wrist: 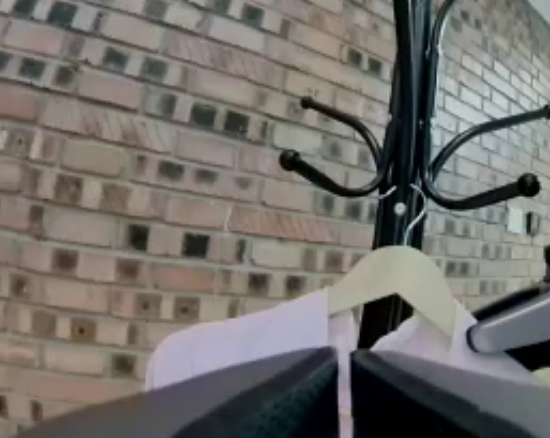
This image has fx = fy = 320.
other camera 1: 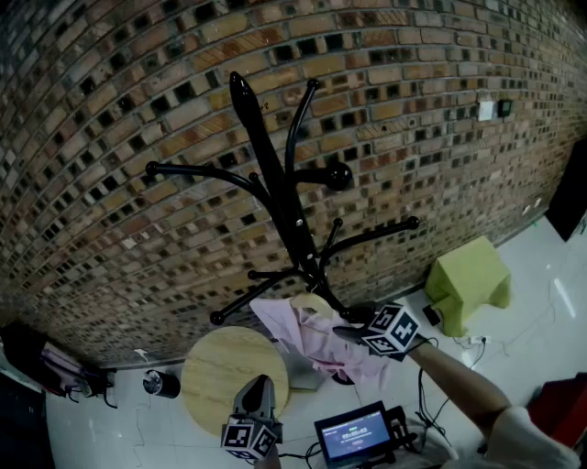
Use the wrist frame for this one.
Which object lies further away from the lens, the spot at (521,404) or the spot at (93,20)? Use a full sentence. Between the spot at (521,404) and the spot at (93,20), the greater distance from the camera belongs to the spot at (93,20).
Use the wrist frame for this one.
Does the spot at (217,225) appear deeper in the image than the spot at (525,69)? no
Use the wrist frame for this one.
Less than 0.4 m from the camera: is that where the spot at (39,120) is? no
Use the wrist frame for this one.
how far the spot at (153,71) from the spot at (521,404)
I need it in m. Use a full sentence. The estimated distance from the spot at (521,404) to the spot at (153,71) is 0.670 m.
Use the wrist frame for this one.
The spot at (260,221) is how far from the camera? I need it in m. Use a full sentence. The camera is separated from the spot at (260,221) by 0.664 m.
